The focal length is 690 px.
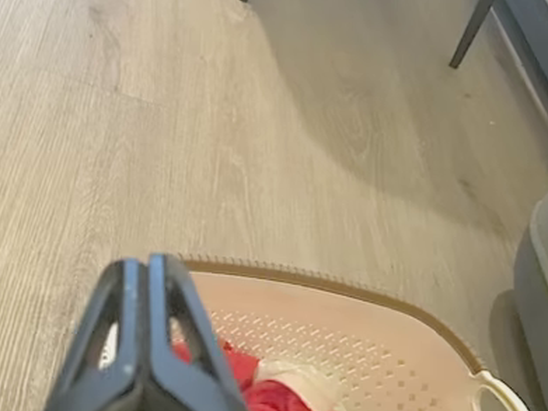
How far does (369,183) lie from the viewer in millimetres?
902

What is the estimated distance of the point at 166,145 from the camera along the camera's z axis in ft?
2.606

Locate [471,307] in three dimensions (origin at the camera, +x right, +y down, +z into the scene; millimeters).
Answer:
(220, 115, 823)

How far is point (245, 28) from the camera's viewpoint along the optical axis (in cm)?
103.4

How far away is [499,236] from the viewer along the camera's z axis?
939 millimetres

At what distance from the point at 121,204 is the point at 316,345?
261 mm

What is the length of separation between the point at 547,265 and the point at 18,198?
52.5cm

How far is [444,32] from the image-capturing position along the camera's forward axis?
1290 millimetres

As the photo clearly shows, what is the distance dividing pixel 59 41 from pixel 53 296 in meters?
0.392

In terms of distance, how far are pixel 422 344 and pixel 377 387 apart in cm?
5.8

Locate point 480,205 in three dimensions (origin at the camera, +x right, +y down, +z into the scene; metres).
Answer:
(0.270, -0.002, 0.966)

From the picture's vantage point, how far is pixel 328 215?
829 mm

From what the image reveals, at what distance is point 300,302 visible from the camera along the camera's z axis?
54.4cm

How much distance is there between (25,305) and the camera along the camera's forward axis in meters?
0.579

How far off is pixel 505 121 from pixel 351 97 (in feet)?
0.933

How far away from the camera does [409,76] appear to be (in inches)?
44.53

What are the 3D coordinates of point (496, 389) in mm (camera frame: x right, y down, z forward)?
(156, 130, 519)
